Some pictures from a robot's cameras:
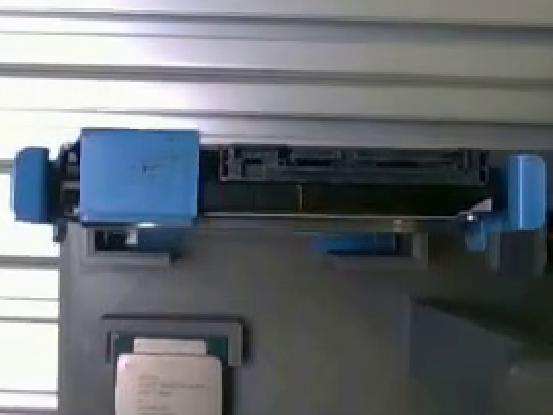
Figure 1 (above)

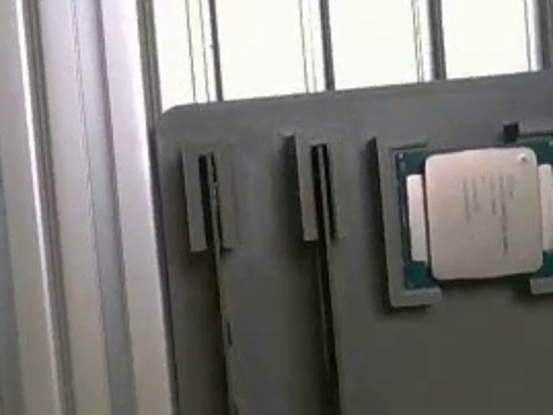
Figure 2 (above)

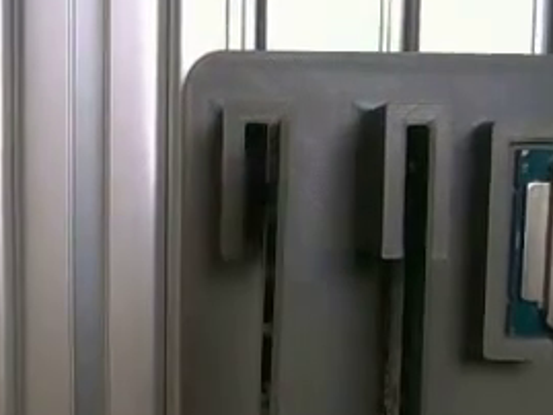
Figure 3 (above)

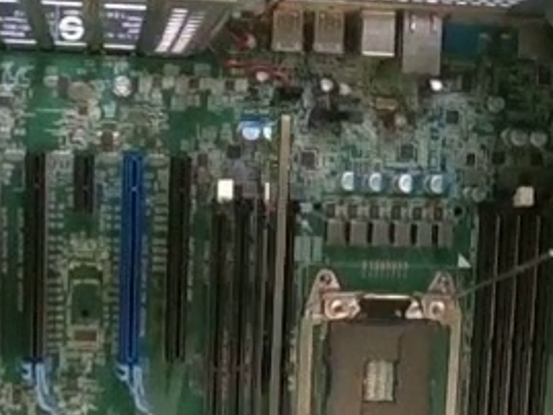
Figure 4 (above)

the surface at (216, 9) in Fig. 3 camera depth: 21.0 cm
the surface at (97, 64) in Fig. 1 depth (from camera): 33.7 cm
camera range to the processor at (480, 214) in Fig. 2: 27.5 cm
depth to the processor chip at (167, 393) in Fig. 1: 31.3 cm
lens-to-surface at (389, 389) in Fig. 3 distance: 20.2 cm
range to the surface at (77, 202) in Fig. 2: 28.5 cm
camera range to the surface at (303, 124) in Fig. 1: 34.4 cm
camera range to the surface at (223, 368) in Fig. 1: 31.9 cm
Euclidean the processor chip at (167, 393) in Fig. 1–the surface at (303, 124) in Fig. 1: 12.4 cm
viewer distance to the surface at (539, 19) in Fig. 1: 35.1 cm
